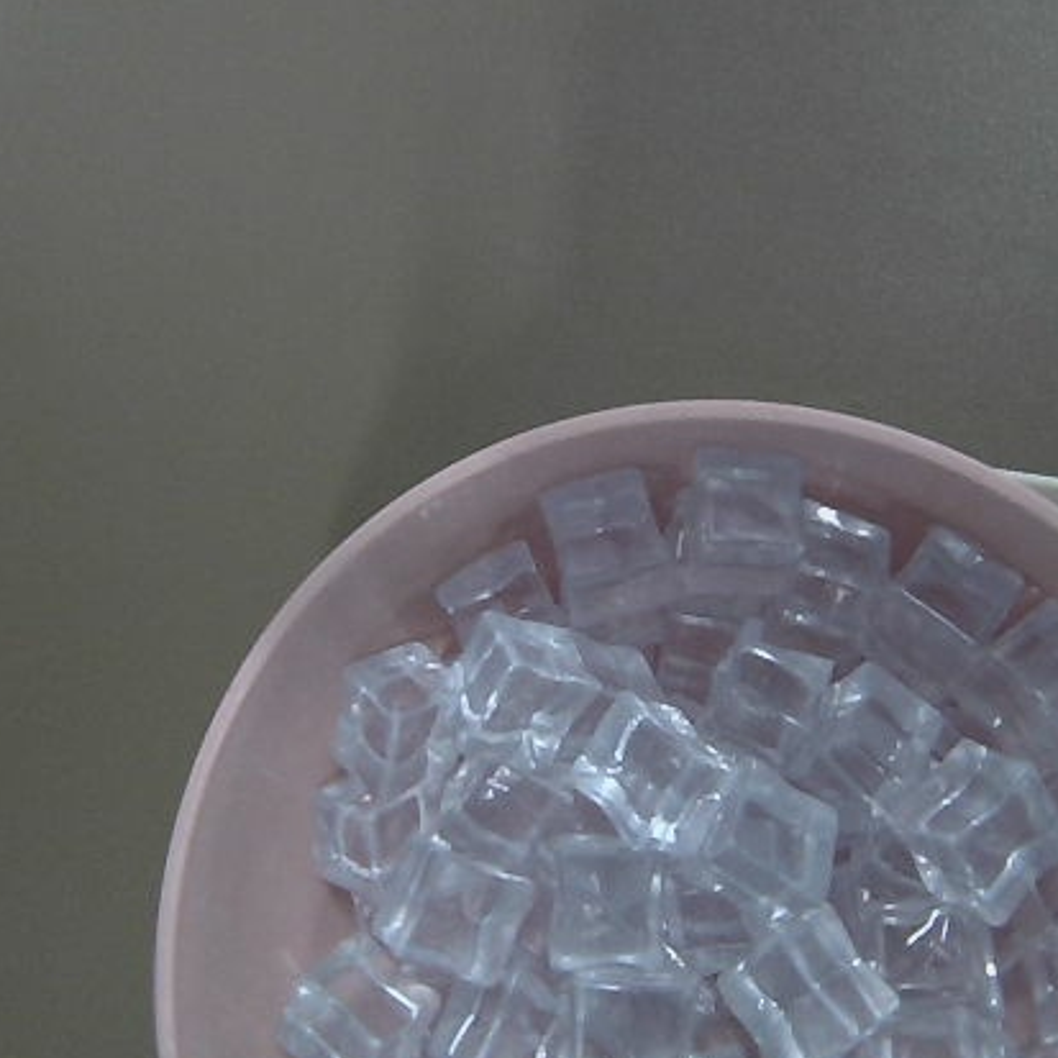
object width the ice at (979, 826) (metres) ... 0.03
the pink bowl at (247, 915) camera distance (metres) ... 0.24
